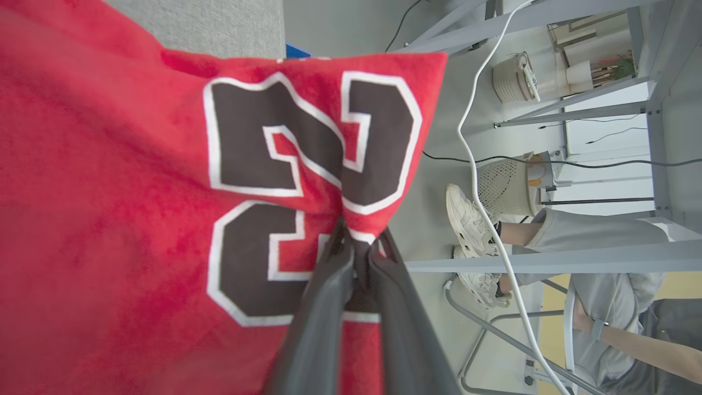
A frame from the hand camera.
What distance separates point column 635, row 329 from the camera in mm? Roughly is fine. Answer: Roughly 588 mm.
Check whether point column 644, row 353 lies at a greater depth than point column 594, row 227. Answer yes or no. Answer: no
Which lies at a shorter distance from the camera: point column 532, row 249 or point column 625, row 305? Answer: Should be point column 625, row 305.
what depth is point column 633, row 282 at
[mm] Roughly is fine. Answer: 594 mm from the camera.
